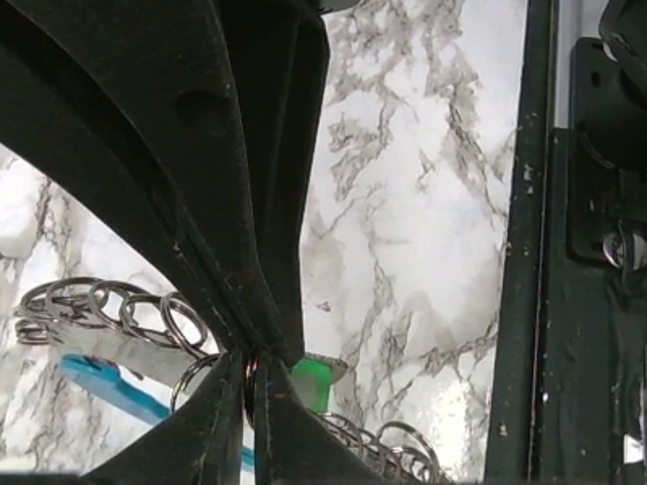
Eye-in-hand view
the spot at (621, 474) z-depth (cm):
36
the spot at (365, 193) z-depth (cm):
44
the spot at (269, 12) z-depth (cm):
13
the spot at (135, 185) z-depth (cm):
11
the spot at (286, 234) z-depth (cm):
15
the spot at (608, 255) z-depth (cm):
43
